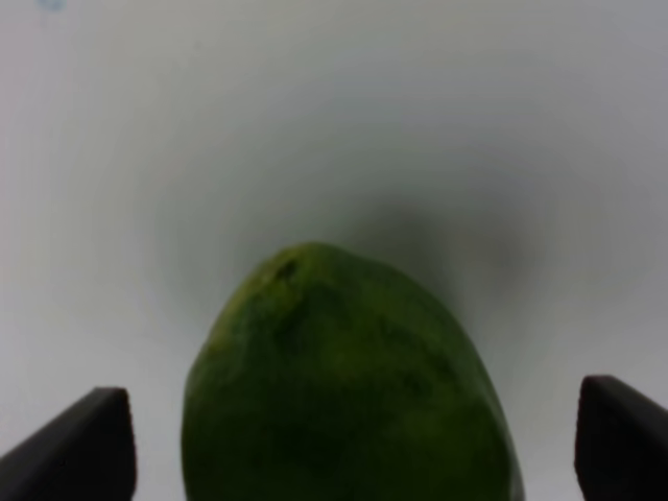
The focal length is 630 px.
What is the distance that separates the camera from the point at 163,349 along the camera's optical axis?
15.5cm

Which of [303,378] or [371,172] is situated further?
[371,172]

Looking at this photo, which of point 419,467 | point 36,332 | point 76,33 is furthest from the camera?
point 36,332

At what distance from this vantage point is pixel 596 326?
15.0cm

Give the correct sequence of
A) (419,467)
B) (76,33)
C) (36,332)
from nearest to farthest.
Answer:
(419,467)
(76,33)
(36,332)

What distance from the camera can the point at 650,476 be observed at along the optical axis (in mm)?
94

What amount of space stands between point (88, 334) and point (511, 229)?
0.339 ft

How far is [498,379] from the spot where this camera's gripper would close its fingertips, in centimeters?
5.2

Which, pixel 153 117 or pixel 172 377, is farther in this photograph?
pixel 172 377

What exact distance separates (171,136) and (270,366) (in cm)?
6.0

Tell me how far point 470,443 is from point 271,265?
44 mm

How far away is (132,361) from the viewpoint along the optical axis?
0.513 ft

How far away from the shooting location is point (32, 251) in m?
0.145

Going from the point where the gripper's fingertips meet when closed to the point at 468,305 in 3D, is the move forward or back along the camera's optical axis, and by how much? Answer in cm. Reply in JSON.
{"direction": "forward", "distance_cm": 2.9}

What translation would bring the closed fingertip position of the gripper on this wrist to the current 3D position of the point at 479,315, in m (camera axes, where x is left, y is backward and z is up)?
(-0.030, -0.030, 0.016)

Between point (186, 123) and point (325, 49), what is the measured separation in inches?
1.30

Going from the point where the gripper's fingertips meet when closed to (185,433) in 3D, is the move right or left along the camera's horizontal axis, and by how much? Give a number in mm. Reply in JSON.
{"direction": "left", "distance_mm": 30}

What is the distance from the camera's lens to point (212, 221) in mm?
141

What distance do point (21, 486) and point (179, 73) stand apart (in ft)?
0.269

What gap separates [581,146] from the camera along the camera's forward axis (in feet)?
0.440

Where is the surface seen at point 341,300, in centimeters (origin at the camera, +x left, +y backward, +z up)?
(-0.1, -10.3, -0.8)

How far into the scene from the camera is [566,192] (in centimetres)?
13.8

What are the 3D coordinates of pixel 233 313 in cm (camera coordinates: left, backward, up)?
(1.7, -11.0, -1.0)

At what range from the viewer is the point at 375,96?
0.428ft

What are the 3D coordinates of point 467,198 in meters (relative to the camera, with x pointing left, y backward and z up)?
(-0.029, -0.139, 0.012)

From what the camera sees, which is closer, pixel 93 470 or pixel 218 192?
pixel 93 470

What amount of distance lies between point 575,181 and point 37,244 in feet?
0.396
